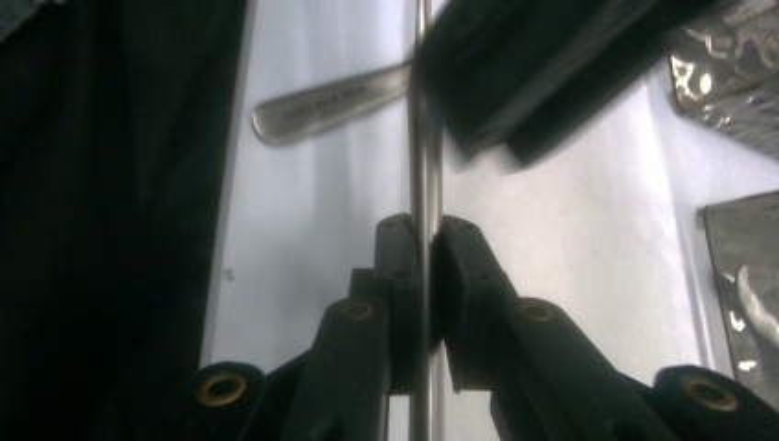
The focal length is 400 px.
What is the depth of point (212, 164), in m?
0.107
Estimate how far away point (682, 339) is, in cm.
19.5
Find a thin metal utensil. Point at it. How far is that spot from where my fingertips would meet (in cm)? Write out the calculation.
Where the fingertips would meet: pixel (420, 244), depth ~ 11.2 cm
Thin metal utensil: pixel (307, 113), depth ~ 12.0 cm
Forward = object depth - fingertip depth = 12.0 - 11.2 = 0.8 cm
Right of the fingertips ~ -3.3 cm
Down from the fingertips ~ -3.9 cm
Total distance = sqrt(forward**2 + right**2 + down**2) = sqrt(0.8**2 + (-3.3)**2 + (-3.9)**2) = 5.2 cm
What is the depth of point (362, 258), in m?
0.121
